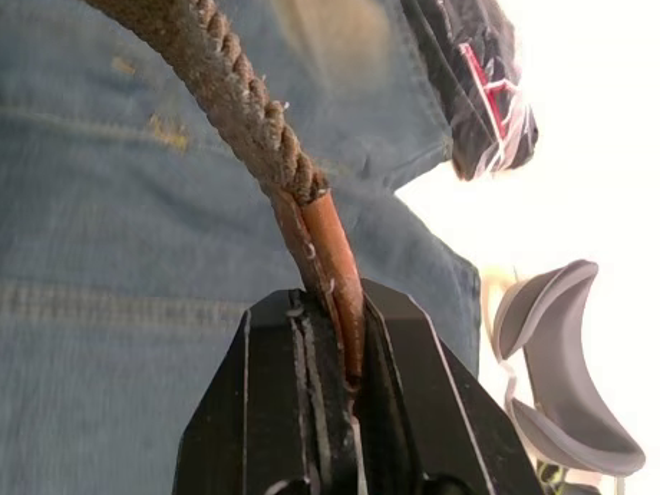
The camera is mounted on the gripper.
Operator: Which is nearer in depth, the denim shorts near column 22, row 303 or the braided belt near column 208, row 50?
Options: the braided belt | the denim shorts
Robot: the braided belt
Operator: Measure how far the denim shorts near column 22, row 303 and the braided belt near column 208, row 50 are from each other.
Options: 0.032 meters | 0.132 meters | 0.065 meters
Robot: 0.132 meters
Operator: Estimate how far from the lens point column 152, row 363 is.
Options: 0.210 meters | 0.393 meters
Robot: 0.210 meters
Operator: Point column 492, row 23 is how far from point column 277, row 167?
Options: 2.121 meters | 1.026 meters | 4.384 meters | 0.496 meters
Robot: 0.496 meters
